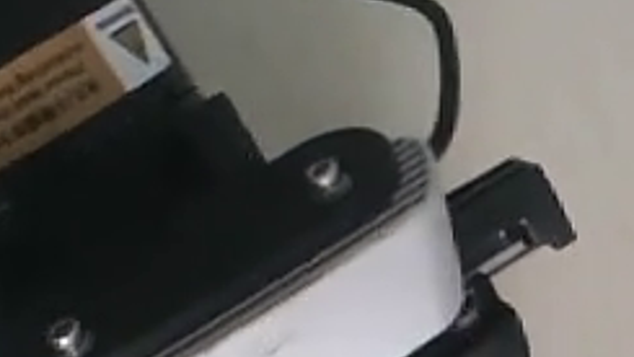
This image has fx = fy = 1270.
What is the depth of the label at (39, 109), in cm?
23.1
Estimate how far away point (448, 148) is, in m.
0.36
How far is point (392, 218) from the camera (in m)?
0.19
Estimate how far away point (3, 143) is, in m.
0.24
